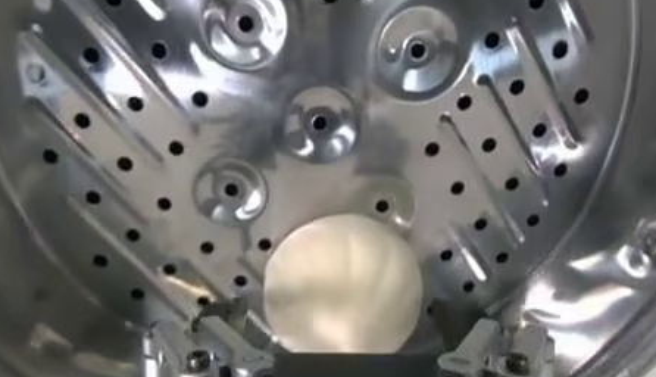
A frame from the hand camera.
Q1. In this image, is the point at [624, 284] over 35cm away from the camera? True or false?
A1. False

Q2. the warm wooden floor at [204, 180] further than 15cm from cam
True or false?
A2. I can't find the warm wooden floor in this picture.

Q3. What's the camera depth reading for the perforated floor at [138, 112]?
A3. 20.4cm

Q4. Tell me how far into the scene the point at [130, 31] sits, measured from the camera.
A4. 19.1cm

